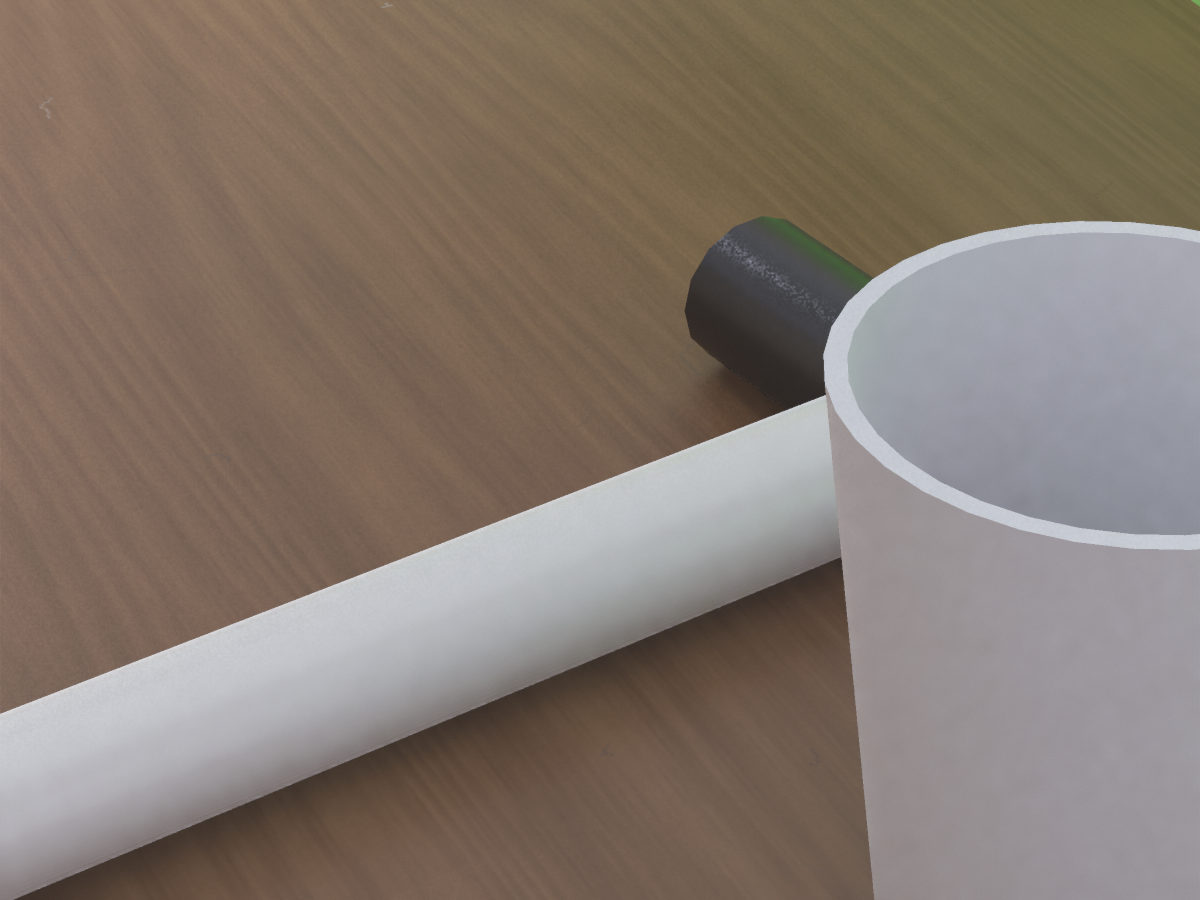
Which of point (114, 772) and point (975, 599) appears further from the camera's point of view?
point (114, 772)

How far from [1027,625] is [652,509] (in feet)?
0.423

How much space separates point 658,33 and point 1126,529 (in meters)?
0.265

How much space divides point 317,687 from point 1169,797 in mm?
134

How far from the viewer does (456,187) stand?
27.48 inches

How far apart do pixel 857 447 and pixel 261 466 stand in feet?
0.619

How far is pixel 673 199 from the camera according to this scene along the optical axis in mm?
695

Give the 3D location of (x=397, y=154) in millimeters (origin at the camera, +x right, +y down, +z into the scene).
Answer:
(-39, -57, 709)

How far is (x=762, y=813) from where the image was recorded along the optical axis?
54.2 cm

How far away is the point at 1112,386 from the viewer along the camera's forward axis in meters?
0.503

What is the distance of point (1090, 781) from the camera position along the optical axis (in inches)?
18.00

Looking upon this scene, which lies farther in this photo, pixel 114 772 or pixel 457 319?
pixel 457 319

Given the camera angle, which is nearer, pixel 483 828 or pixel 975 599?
pixel 975 599

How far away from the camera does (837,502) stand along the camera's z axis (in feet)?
1.544

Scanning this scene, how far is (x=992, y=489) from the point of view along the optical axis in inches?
19.98

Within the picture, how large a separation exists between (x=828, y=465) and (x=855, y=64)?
0.181 metres

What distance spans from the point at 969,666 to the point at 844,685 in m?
0.116

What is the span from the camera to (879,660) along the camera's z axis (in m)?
0.469

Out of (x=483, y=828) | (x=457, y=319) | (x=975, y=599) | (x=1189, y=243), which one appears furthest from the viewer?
(x=457, y=319)

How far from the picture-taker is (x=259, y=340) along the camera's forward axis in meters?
0.652

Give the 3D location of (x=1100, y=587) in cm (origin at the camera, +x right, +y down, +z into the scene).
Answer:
(5.9, 1.6, 43.7)

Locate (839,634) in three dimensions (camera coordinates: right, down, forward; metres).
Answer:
(0.037, 0.029, 0.580)

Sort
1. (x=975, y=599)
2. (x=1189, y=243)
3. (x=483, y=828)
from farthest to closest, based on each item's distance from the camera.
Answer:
(x=483, y=828), (x=1189, y=243), (x=975, y=599)
